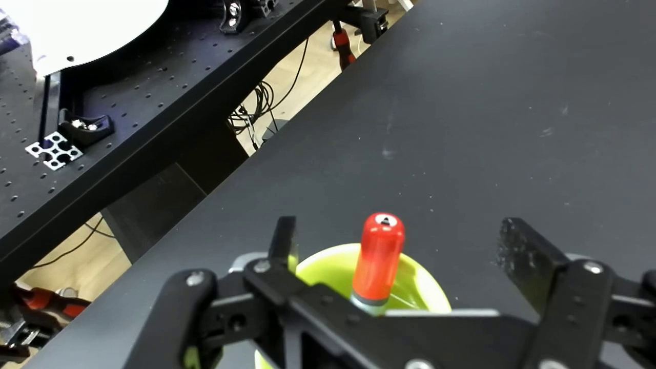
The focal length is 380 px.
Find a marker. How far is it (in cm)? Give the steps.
Pixel: (383, 233)
Edges: (357, 259), (397, 267)
Size in pixels = √((397 − 357)² + (267 − 259)²) = 41 px
Real size ≈ 1.7 cm
Depth = focal length × real size ÷ size in pixels = 380 × 1.7 ÷ 41 = 15.8 cm
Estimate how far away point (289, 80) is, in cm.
172.5
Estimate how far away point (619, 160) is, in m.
0.27
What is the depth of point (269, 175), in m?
0.36
